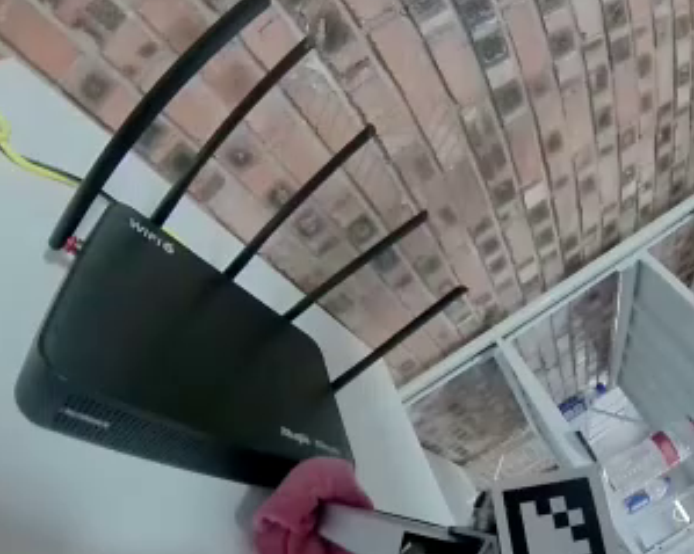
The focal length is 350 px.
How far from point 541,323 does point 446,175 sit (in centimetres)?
60.6

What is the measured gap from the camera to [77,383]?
5.59 inches

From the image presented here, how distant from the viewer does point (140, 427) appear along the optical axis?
166mm

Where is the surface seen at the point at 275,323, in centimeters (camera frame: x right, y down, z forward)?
(-7.3, 4.5, 35.6)

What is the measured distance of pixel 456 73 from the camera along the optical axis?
0.496m

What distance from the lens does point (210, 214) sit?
0.526 meters

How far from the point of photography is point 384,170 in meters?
0.561

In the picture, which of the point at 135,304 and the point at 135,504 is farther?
the point at 135,304

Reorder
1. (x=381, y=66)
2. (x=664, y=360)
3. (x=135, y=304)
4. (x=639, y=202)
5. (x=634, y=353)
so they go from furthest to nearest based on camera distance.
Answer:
(x=634, y=353) > (x=664, y=360) > (x=639, y=202) > (x=381, y=66) > (x=135, y=304)

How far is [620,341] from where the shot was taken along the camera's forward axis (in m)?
1.064

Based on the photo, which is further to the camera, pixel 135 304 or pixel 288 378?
pixel 288 378

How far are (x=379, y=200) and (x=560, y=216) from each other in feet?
1.373

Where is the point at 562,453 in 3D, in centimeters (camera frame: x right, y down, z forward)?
(45.5, 35.3, 58.3)

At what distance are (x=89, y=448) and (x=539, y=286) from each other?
3.011 ft

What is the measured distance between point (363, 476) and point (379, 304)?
399mm

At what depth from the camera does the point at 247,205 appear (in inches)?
21.10

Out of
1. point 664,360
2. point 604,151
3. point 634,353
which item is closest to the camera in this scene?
point 604,151

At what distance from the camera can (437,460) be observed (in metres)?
1.236

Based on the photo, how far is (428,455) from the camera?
118.5cm

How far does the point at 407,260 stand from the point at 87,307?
0.561 metres

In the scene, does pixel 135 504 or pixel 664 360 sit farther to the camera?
pixel 664 360

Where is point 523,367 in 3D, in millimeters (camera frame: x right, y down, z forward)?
(415, 199, 740)

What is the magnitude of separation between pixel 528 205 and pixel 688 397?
82.1 cm
